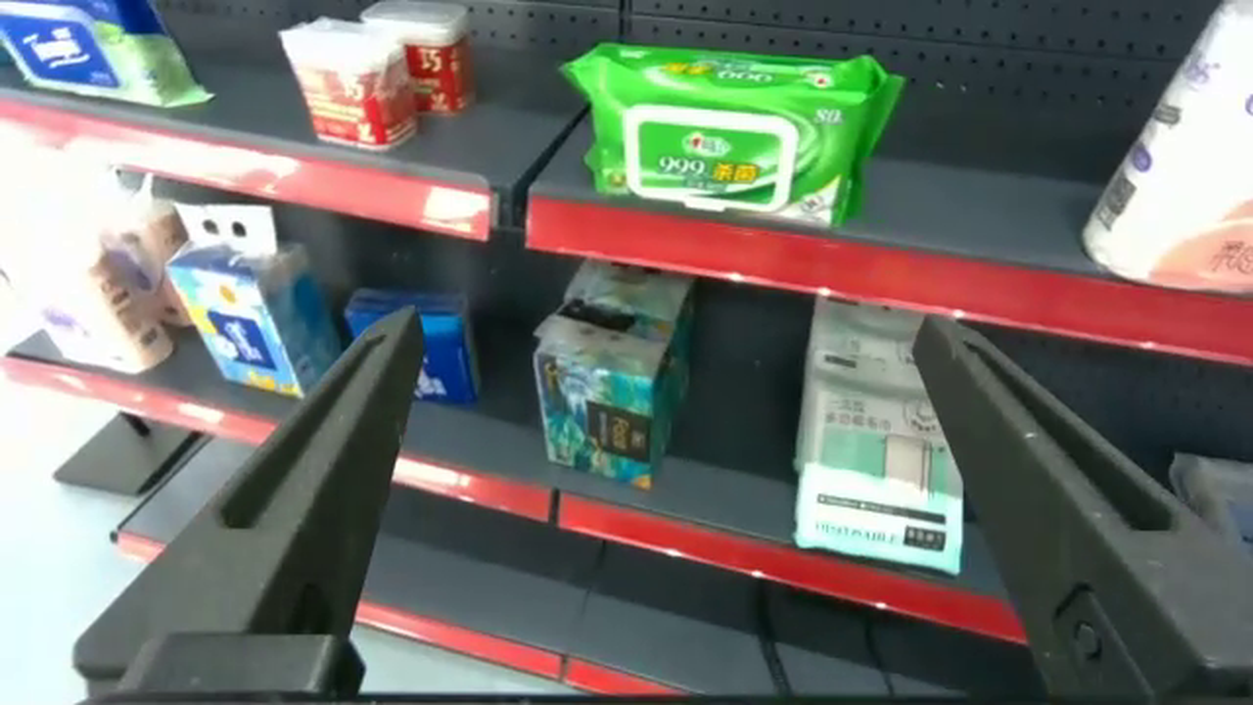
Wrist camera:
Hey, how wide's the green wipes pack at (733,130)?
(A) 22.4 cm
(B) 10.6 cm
B
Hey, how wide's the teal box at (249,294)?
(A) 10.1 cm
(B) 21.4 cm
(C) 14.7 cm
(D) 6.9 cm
C
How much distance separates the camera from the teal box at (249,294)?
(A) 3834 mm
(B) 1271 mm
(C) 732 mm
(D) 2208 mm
C
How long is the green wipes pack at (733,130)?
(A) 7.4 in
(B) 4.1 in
A
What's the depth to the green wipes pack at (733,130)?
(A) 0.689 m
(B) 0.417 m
B
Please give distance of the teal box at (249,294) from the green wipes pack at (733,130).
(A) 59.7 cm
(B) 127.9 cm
A
